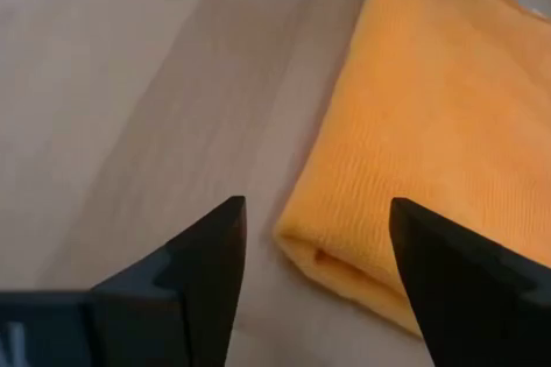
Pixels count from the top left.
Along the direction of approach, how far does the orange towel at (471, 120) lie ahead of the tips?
7.6cm
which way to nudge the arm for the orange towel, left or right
right
